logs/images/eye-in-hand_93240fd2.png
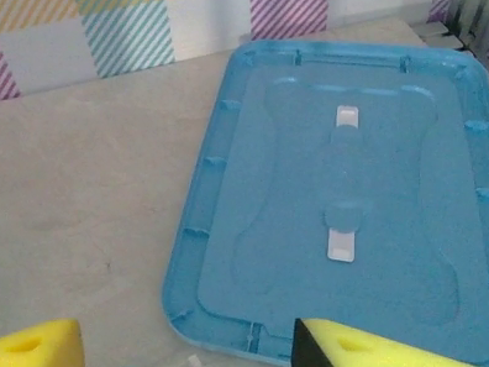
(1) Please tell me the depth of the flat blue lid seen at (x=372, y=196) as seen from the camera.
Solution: approx. 0.387 m
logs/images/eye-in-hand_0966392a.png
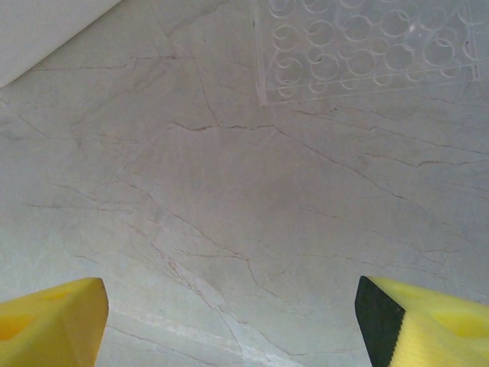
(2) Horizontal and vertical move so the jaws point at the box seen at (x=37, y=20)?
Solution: 0.120 m to the left, 0.072 m up
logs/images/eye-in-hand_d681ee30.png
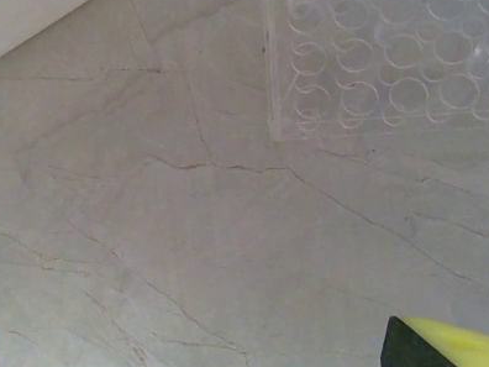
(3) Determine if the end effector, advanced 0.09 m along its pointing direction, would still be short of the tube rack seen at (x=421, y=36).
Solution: yes
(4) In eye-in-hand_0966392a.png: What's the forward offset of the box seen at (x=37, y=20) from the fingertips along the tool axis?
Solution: approx. 0.150 m
